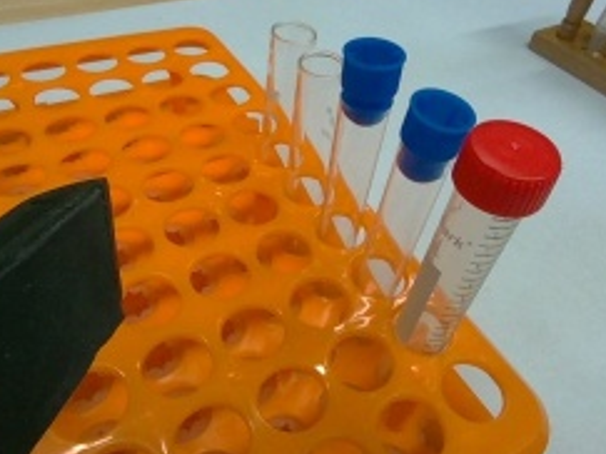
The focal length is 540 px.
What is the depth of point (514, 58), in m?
0.41
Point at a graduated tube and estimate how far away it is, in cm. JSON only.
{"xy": [372, 58], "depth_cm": 14.0}
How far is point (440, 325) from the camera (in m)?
0.15
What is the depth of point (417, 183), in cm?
13.9
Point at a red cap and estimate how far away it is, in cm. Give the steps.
Pixel: (505, 168)
Endpoints: (463, 147), (550, 190)
Size in pixels = sqrt((550 - 463)^2 + (190 - 147)^2) = 97 px
True size: about 1.9 cm
Distance from the camera = focal length * true size / size in pixels = 540 * 1.9 / 97 = 10.6 cm
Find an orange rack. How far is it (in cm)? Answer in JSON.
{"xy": [255, 380], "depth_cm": 14.4}
